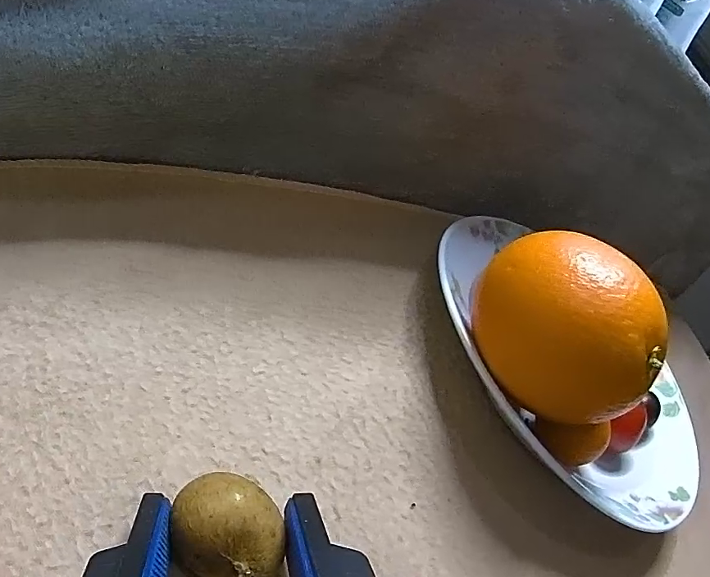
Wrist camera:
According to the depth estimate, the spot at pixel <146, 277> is 16 cm from the camera.
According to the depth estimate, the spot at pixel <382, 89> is 19 cm from the camera.
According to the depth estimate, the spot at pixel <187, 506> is 10 cm from the camera.
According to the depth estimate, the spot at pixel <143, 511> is 10 cm from the camera.
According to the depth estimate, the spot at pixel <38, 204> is 16 cm from the camera.
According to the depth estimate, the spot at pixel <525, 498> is 18 cm from the camera.
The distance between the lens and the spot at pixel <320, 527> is 10 cm.
